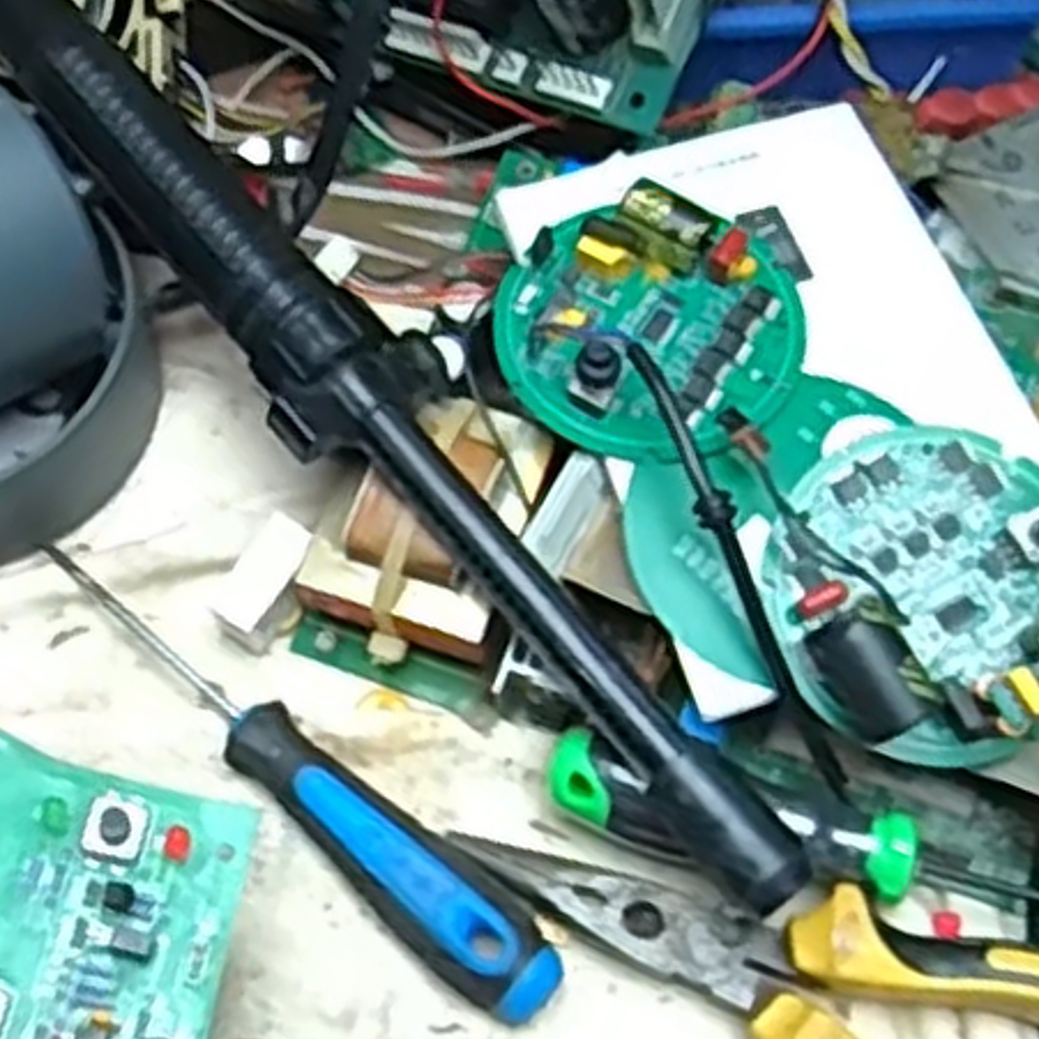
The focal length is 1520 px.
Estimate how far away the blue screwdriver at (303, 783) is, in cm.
35.3
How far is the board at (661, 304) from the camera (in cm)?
35.2
